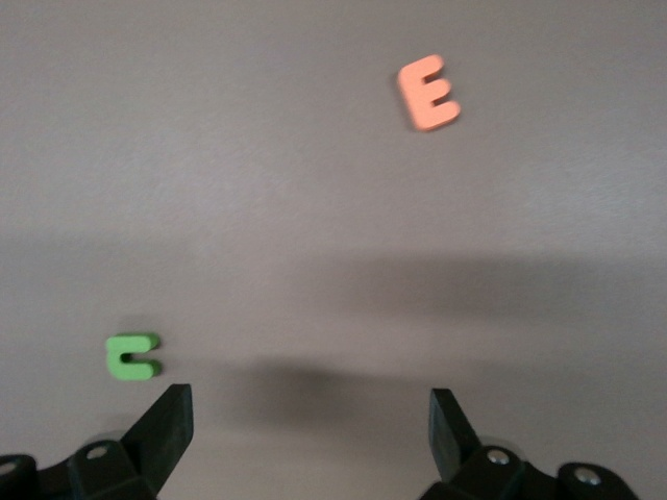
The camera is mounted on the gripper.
The width of the orange letter is 0.9 inches.
In real life, the orange letter is about 1.3 inches long.
The distance from the camera to the orange letter comes out to 7.6 inches.
